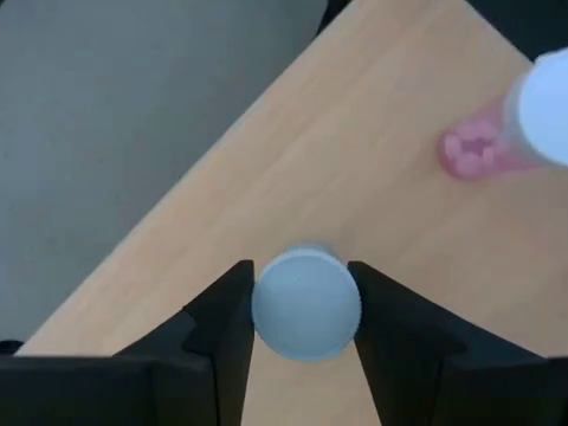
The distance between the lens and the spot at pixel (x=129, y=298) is 15 cm.
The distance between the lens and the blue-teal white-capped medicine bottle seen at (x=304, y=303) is 8 cm.
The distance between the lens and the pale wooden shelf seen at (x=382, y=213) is 14 cm.
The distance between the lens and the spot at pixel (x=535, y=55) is 14 cm.
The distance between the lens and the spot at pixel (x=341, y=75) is 14 cm.
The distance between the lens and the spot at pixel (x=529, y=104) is 8 cm.
